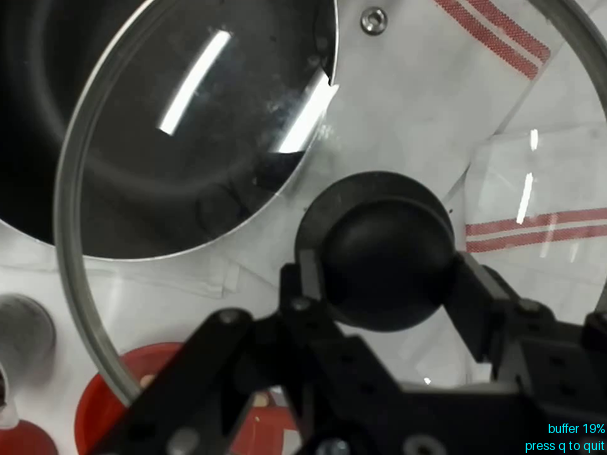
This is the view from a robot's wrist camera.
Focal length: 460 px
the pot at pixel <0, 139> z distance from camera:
30 cm.
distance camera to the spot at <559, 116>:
36 cm.
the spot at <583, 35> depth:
20 cm.
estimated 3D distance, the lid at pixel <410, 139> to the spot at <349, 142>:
5 cm.
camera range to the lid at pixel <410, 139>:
36 cm.
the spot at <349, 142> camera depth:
36 cm.
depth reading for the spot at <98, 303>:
39 cm.
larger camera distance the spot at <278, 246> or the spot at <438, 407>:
The spot at <278, 246>.
